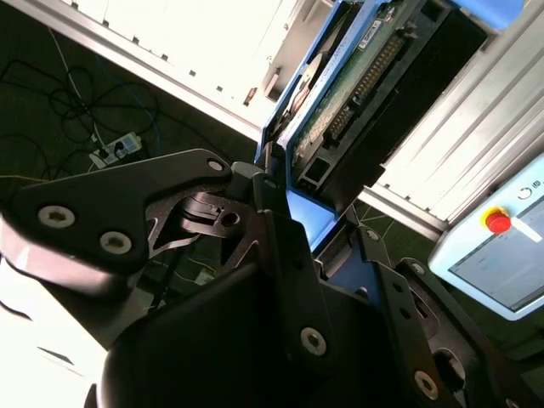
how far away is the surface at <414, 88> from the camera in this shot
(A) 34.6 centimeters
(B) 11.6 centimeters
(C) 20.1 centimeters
B
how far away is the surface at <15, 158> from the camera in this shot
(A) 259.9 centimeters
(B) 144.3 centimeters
B
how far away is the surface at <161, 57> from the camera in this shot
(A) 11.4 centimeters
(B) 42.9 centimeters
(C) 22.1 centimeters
B
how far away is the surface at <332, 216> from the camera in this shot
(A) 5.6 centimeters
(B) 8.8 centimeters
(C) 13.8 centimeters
C
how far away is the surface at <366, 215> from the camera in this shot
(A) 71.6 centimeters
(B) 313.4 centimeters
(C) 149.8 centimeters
C
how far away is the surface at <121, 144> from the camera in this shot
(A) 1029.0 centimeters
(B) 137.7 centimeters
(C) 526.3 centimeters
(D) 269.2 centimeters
B
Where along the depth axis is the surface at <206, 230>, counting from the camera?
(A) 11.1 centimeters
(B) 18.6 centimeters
A
